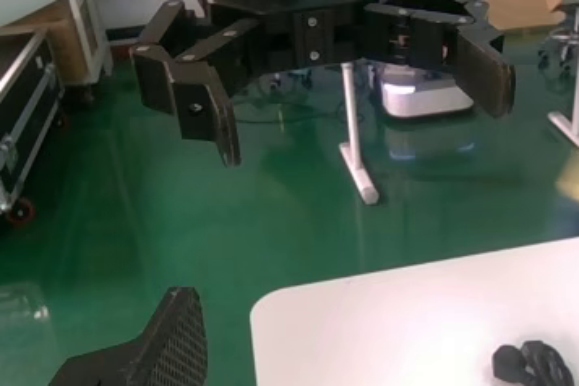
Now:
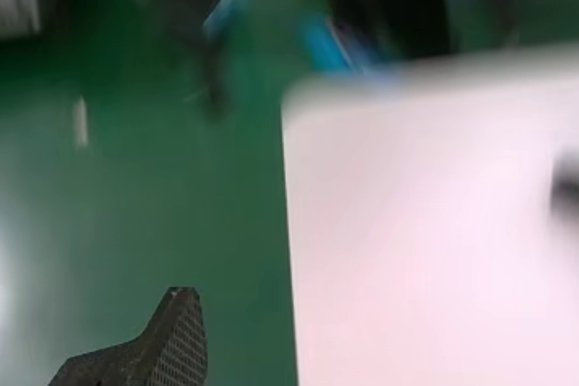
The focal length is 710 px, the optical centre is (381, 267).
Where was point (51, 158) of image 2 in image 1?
[10, 348]
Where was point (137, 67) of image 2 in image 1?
[100, 260]
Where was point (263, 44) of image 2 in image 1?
[222, 239]
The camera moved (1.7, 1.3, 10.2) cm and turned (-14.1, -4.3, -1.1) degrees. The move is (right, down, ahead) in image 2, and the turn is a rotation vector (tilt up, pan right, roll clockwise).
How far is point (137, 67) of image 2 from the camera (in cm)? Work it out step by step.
Match in image 1: (100, 260)
Lens distortion: small
Corrected for the turn = (100, 260) rotated by (14.1, 4.3, 1.1) degrees = (154, 79)
Disparity in x = 154 - 137 = 17 px
Pixels from centre = 154 - 381 = -227 px
Depth = (focal length * move right - pixels from centre * move ahead) / disparity = (710 * 1.7 - (-227) * 10.2) / 17 = (1207 - (-2315.4)) / 17 = 3522.4 / 17 = 207.2 cm
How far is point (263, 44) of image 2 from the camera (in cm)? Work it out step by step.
Match in image 1: (222, 239)
Lens distortion: small
Corrected for the turn = (222, 239) rotated by (14.1, 4.3, 1.1) degrees = (274, 58)
Disparity in y = 58 - 44 = 14 px
Pixels from centre = 58 - 267 = -209 px
Depth = (focal length * move down - pixels from centre * move ahead) / disparity = (710 * 1.3 - (-209) * 10.2) / 14 = (923 - (-2131.8)) / 14 = 3054.8 / 14 = 218.2 cm
